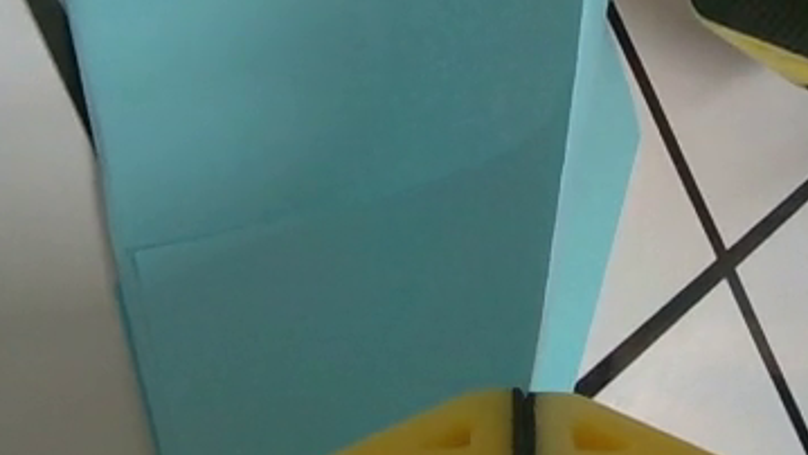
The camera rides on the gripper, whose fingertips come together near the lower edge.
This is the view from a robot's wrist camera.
The folded paper at [334, 19], left of the hand or right of it? left
What's the approach distance from the fingertips to the folded paper at [334, 19] (mm)? Just the number. 59
wrist cam: the folded paper at [334, 19] above or below the jaws' center line, how far
Use mm. Just the number. Positive means up. +25
